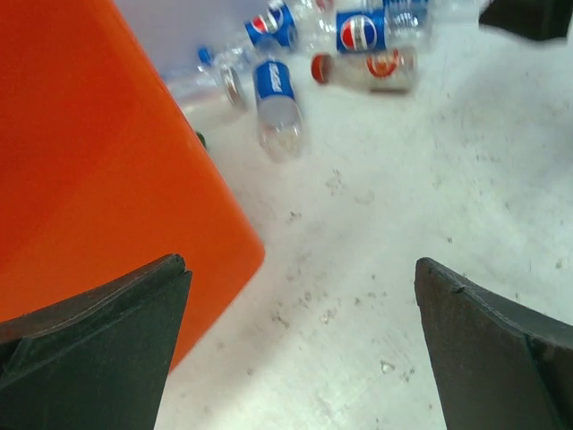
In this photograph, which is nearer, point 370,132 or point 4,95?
point 4,95

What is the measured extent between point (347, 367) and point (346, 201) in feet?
0.65

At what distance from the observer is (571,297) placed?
0.36 metres

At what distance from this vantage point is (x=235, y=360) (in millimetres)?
420

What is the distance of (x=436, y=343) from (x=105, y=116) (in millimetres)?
210

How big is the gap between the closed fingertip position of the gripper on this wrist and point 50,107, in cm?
15.3

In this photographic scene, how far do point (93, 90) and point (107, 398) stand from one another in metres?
0.17

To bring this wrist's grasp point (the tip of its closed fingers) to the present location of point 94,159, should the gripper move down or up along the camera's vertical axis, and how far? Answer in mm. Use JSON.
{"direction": "up", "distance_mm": 51}

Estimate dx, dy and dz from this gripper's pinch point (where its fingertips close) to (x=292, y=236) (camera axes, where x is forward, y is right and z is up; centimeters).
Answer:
(32.8, 0.3, -0.7)

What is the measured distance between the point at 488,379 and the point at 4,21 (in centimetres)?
22.0

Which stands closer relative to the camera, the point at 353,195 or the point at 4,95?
the point at 4,95

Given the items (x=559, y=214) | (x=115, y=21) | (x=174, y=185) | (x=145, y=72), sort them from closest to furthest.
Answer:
(x=115, y=21) < (x=145, y=72) < (x=174, y=185) < (x=559, y=214)

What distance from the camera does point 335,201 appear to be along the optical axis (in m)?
0.48

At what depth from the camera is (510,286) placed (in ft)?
1.24

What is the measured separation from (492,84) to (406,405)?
422 millimetres

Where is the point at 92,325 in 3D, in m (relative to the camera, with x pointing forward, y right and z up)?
(0.089, -0.043, -0.025)

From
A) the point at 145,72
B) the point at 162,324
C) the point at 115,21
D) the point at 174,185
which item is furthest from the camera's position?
the point at 174,185

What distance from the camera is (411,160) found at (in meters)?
0.48

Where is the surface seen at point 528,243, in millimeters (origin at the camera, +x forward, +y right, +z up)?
(393, 258, -30)

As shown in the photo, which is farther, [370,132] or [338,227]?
[370,132]

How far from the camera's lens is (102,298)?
100mm

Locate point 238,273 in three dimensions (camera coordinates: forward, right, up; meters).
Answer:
(0.436, -0.052, -0.065)

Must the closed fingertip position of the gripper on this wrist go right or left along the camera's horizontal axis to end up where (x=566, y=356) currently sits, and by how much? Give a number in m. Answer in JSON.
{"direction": "right", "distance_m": 0.038}

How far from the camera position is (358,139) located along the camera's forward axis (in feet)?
1.72

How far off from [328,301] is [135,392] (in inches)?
12.99

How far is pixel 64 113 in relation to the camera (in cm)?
20.9

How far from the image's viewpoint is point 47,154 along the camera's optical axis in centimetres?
21.4
